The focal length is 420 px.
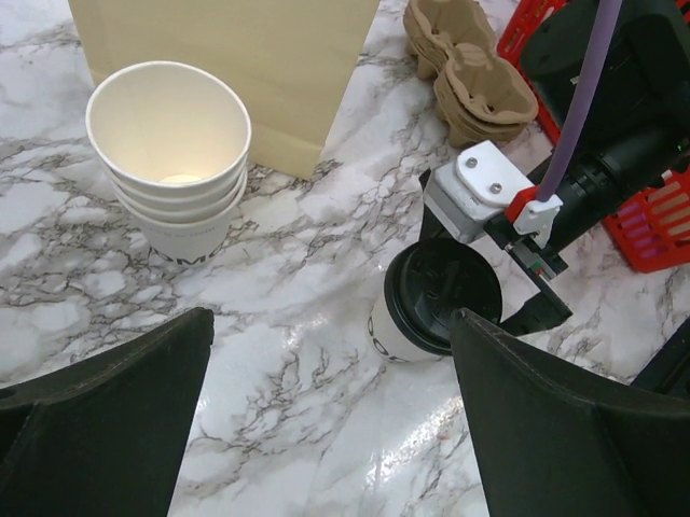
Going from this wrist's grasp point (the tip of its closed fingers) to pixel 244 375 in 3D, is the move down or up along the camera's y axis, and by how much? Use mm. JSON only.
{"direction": "down", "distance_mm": 75}

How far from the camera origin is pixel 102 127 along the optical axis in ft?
0.797

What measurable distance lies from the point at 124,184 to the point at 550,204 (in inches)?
9.06

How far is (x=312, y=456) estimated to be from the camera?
1.133ft

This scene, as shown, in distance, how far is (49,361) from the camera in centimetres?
31.7

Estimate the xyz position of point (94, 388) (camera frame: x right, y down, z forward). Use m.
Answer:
(-0.049, 0.024, 0.080)

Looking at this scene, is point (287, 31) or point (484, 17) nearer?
point (287, 31)

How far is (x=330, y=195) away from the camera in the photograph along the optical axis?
0.447m

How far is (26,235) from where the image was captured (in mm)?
346

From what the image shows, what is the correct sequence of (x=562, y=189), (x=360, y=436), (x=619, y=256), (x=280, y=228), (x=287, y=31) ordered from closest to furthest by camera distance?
(x=562, y=189) → (x=287, y=31) → (x=360, y=436) → (x=280, y=228) → (x=619, y=256)

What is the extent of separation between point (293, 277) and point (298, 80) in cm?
17.3

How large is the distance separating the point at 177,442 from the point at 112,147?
20.7 centimetres

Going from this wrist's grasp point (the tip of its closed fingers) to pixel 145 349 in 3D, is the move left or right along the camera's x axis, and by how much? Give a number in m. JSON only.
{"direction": "left", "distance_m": 0.043}

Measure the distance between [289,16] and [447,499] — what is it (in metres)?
0.401

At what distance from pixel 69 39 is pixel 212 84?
0.285 meters

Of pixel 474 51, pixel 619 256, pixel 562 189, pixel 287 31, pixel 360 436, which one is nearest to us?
pixel 562 189

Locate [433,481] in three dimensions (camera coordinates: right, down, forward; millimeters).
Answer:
(75, 190, 365)

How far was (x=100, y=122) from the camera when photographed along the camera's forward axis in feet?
0.792

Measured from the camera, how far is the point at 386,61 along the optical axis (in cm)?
55.1

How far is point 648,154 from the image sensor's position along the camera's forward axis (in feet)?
0.837

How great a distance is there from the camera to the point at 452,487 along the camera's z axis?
0.368m

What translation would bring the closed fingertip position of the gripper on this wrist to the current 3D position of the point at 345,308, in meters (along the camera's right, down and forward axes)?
(0.004, 0.024, 0.254)

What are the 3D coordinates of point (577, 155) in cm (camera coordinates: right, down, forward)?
(15.0, -7.0, 27.3)

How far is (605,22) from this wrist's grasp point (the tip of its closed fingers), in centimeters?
15.8

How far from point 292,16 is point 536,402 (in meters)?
0.290

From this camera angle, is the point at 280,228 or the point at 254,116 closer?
the point at 254,116

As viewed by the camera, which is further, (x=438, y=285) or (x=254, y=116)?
(x=254, y=116)
